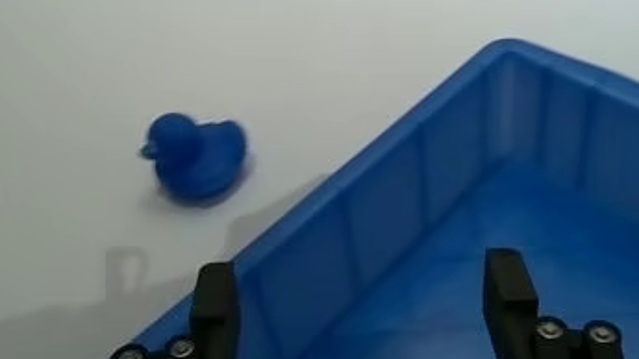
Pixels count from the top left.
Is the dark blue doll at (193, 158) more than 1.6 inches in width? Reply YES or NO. YES
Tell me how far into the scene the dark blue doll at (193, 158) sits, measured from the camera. approximately 370 millimeters
